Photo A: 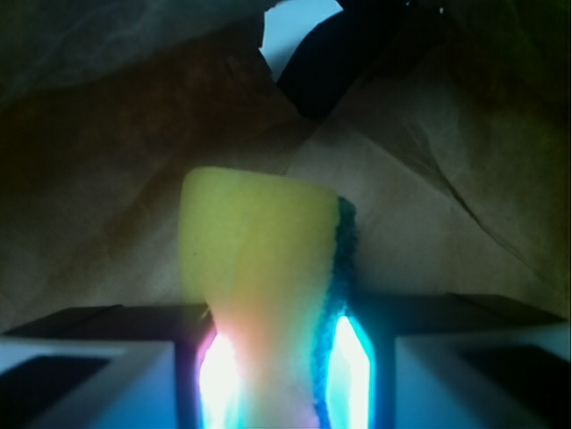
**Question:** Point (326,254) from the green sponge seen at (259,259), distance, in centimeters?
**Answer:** 1.6 cm

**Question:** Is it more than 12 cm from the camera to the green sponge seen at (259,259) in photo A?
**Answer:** no

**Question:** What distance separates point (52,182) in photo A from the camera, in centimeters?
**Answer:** 6.3 cm

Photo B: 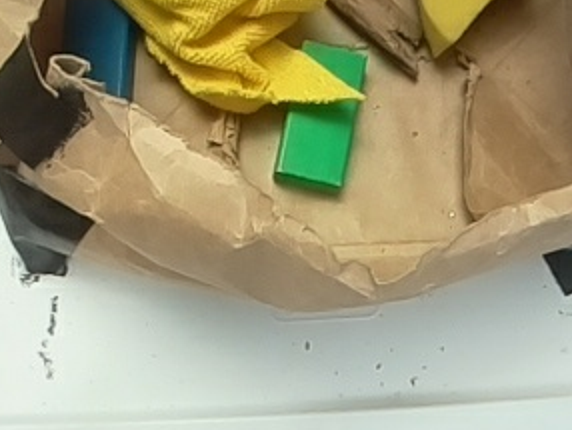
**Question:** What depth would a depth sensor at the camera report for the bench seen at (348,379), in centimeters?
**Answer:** 28.3 cm

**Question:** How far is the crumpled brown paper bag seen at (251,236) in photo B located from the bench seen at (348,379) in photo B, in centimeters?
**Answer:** 13.8 cm

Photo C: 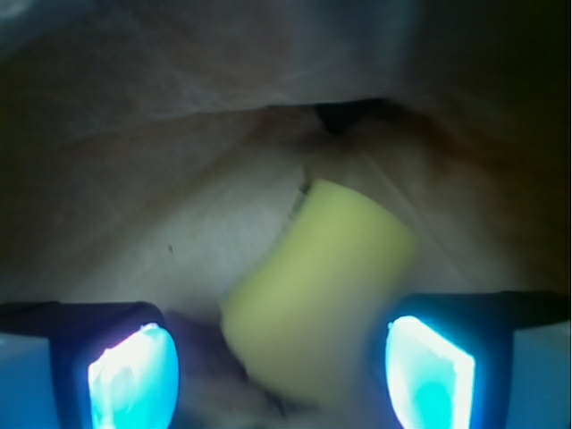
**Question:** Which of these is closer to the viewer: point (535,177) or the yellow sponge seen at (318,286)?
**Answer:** the yellow sponge seen at (318,286)

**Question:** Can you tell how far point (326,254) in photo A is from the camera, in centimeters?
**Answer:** 6.8 cm

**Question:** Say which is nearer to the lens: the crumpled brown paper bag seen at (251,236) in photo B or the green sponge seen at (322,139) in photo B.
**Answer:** the crumpled brown paper bag

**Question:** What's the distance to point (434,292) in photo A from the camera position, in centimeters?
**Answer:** 7.0 cm

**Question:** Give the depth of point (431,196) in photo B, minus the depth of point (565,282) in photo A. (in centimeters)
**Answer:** 23.3 cm

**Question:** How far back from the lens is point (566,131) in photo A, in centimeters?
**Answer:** 6.2 cm

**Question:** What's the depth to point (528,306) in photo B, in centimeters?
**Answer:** 29.0 cm

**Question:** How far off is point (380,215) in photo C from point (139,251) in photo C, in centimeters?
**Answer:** 8.9 cm

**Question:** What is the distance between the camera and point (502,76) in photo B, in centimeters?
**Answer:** 31.0 cm

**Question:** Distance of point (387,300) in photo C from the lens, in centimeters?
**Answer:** 7.6 cm

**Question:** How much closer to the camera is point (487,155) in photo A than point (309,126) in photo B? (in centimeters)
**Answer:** 22.2 cm

